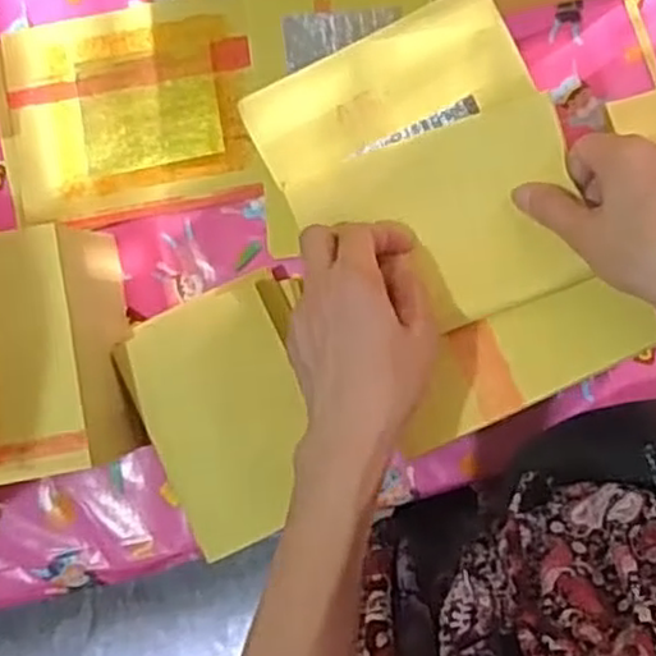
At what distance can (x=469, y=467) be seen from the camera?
0.62 metres

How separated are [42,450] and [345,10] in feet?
1.21

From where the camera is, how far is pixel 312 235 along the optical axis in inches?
18.60

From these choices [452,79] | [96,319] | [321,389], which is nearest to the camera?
[321,389]

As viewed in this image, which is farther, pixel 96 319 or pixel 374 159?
pixel 96 319

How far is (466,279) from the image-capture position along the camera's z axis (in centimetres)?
48.5

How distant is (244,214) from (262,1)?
15.5cm

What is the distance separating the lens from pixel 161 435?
60.6 centimetres

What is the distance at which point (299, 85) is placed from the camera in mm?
494

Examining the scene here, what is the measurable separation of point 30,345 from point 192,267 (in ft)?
0.42

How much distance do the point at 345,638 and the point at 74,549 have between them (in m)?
0.33

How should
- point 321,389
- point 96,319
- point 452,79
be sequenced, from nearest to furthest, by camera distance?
1. point 321,389
2. point 452,79
3. point 96,319

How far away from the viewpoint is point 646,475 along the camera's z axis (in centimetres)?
46.2

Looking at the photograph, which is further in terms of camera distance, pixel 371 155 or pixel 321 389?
pixel 371 155

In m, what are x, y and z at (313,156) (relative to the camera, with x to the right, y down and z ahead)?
(-0.007, -0.100, 0.498)

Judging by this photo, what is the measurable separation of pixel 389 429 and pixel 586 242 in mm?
140

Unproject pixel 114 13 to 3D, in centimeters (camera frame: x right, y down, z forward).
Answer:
(-15.9, -23.9, 66.1)

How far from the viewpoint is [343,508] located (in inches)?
15.78

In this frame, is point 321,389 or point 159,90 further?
point 159,90

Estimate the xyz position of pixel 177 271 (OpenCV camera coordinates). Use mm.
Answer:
(-109, -43, 651)

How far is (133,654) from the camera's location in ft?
4.80

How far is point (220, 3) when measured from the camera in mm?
646

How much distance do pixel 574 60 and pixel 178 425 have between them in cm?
38.3
